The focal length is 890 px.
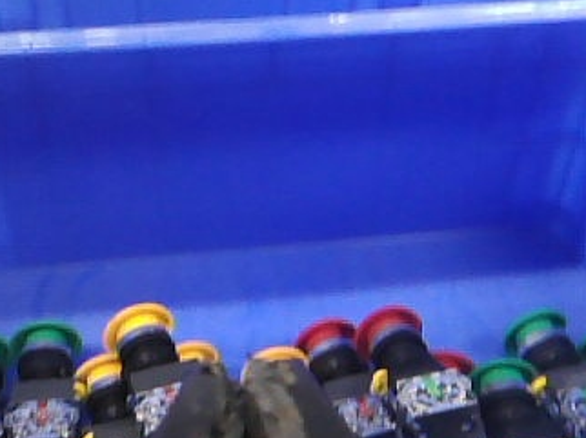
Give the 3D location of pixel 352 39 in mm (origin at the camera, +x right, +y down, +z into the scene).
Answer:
(33, -101, 504)

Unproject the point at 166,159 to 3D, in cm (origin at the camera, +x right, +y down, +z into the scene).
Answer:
(-7.6, -3.6, 53.2)

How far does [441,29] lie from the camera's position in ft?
1.68

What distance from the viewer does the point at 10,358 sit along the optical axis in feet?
1.59

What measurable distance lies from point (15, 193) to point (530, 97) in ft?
1.04

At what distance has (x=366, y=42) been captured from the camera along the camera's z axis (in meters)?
0.51

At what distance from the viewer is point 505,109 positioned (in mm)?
555

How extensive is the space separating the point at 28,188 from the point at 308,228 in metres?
0.18

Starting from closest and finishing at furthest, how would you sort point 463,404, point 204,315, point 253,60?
point 463,404, point 253,60, point 204,315

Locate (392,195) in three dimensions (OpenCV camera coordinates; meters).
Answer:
(0.064, -0.015, 0.583)

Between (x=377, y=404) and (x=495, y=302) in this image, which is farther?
(x=495, y=302)

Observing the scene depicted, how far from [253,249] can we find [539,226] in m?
0.20

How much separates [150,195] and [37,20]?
33.5cm

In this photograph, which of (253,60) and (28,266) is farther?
(28,266)

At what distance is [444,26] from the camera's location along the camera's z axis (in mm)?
511

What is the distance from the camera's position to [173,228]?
56.8cm

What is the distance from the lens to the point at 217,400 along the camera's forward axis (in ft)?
0.37

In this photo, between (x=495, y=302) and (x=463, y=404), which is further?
(x=495, y=302)

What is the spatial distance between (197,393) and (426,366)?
353 millimetres

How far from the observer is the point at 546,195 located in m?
0.60

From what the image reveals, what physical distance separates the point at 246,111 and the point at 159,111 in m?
0.05

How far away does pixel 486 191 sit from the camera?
595 millimetres

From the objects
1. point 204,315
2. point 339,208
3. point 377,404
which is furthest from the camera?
point 339,208
